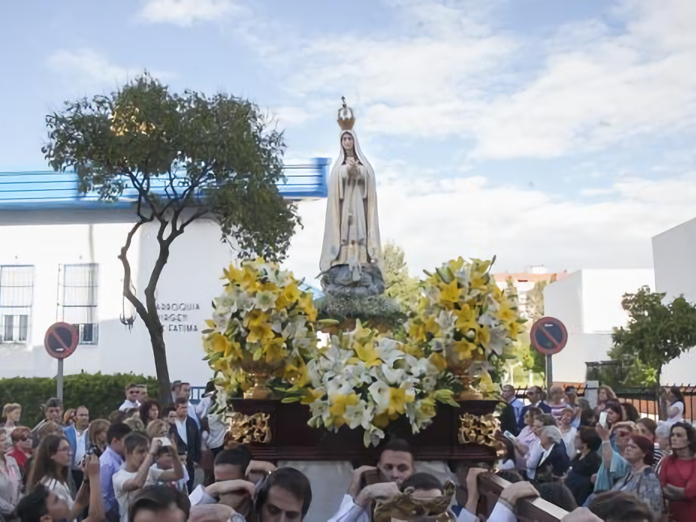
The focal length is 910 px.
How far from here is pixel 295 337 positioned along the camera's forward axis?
541 centimetres

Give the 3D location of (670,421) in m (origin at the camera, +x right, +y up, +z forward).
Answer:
(3.25, -1.62, 9.18)

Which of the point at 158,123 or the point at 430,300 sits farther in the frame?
the point at 158,123

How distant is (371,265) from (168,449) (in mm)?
2617

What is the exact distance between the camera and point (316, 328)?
5759 mm

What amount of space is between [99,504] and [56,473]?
1.92 feet

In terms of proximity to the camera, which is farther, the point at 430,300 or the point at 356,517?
the point at 430,300

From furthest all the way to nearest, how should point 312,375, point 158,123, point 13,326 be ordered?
1. point 13,326
2. point 158,123
3. point 312,375

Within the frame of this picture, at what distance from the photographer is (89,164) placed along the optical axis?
1780 cm

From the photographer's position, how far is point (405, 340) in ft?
19.7

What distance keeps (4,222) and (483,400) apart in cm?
2157

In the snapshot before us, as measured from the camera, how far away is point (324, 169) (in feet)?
79.1

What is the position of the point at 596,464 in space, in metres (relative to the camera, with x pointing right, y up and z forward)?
(1.83, -1.49, 6.69)

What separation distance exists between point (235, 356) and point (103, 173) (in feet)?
43.3

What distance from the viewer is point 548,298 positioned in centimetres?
4753

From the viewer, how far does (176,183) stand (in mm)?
21646

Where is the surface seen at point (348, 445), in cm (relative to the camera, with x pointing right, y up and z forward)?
(0, -111, 546)

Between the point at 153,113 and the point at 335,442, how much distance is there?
13005mm

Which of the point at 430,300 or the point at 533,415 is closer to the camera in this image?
the point at 430,300

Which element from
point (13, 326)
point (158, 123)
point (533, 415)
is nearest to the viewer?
point (533, 415)

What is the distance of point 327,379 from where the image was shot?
16.9 ft

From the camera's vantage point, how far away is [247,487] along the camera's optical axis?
11.5 feet

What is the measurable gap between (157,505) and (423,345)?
10.4ft
